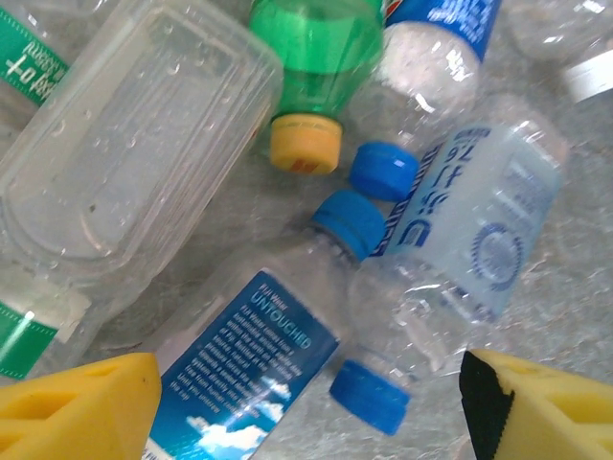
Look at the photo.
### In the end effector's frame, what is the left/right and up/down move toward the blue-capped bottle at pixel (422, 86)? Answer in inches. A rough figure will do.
Move 2 in right and 2 in up.

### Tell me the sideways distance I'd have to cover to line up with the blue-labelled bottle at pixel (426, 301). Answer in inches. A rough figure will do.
It comes to 2 in right.

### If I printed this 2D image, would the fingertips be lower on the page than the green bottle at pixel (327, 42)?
Yes.

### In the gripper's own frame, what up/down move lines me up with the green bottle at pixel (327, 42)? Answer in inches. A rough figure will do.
Move 3 in up.

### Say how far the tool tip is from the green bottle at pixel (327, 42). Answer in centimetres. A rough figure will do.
That's about 13 cm.

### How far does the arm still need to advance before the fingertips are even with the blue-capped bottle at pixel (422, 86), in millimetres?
Around 114 mm to go.

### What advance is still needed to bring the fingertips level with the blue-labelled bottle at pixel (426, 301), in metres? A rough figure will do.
It's 0.05 m.

